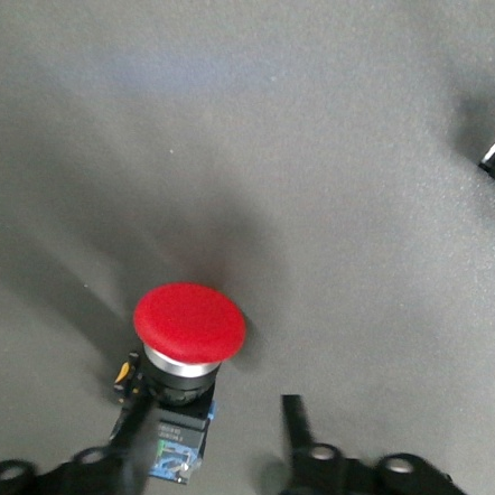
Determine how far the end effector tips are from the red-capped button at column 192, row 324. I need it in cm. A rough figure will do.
5 centimetres
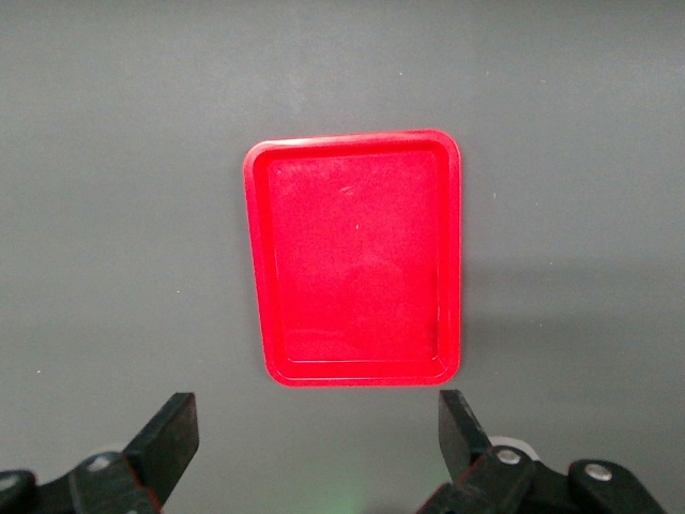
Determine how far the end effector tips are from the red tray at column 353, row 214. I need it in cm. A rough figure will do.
40 centimetres
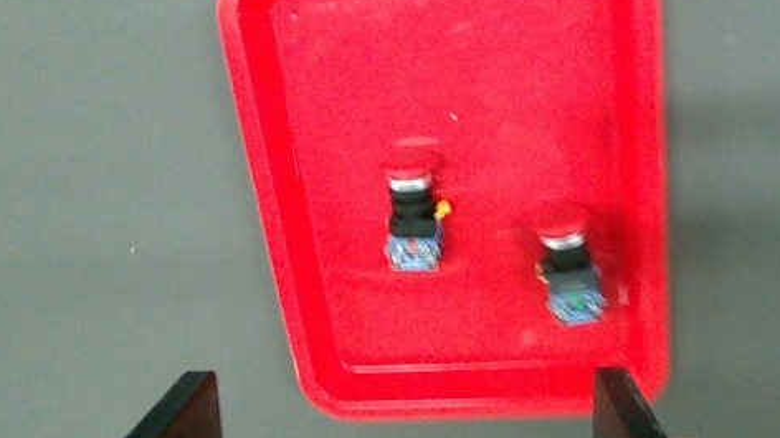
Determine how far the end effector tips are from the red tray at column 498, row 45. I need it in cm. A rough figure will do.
29 centimetres
